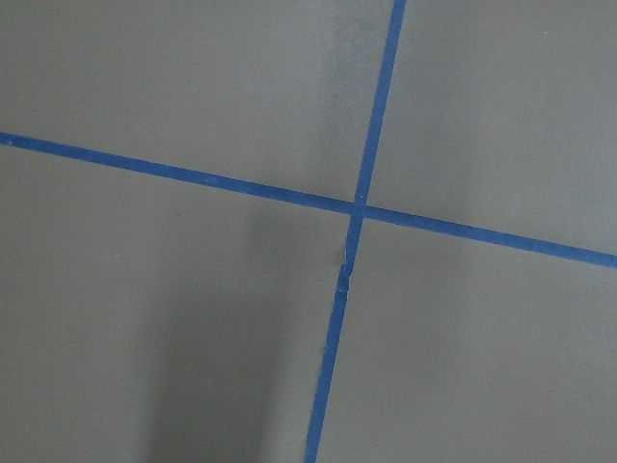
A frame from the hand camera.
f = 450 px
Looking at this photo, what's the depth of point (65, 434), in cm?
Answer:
Estimated at 33.6 cm.
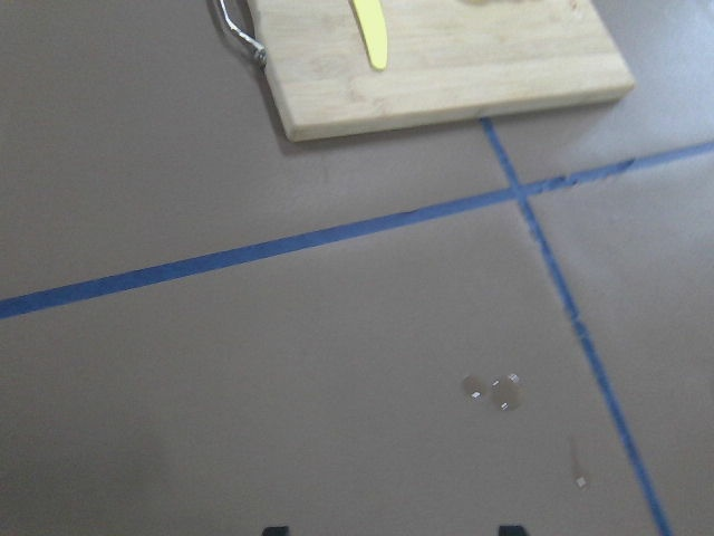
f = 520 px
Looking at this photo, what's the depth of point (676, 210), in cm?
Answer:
Estimated at 45.3 cm.
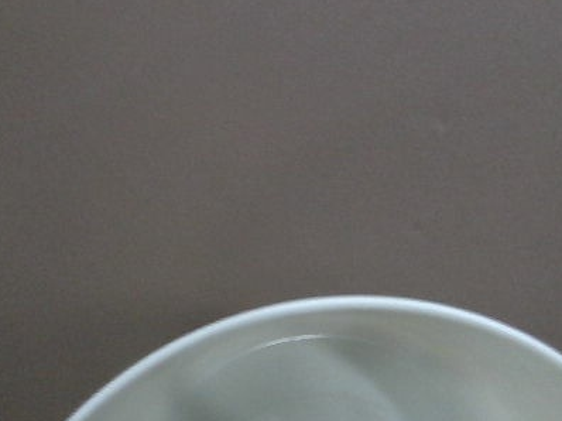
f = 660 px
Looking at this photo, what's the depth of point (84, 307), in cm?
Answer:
Estimated at 16.8 cm.
